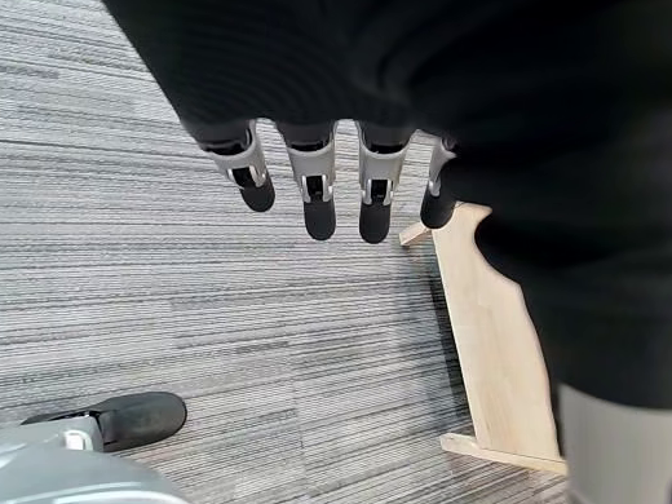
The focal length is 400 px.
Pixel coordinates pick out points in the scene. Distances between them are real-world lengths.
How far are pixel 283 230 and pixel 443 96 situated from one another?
0.612m

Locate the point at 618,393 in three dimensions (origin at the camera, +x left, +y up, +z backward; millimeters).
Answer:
(-49, -24, -67)

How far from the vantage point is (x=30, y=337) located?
0.525 m

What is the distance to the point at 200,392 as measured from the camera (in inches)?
22.68

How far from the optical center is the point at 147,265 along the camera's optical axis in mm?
594

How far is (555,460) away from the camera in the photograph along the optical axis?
530mm

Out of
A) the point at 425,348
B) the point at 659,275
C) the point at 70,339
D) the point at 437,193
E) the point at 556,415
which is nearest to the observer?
the point at 659,275

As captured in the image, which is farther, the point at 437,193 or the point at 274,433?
the point at 274,433

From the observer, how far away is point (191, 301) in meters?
0.601

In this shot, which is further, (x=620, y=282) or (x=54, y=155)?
(x=54, y=155)

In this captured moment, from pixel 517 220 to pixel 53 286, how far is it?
2.063ft

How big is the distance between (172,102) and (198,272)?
1.824ft

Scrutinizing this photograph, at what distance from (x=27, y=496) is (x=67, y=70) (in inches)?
24.17

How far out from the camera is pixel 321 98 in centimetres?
8.4

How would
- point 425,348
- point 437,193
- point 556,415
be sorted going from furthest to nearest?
1. point 425,348
2. point 437,193
3. point 556,415

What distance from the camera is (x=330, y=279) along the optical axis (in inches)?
26.93

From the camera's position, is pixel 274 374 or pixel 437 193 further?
pixel 274 374

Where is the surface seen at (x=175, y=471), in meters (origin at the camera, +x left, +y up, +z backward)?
(0.216, -0.296, -0.543)

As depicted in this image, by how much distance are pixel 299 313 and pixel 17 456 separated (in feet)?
1.459

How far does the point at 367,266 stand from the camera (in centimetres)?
71.7

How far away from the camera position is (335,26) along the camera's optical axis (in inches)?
2.55

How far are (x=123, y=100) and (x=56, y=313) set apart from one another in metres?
0.319

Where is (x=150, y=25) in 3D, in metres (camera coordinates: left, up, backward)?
(0.030, 0.036, -0.069)
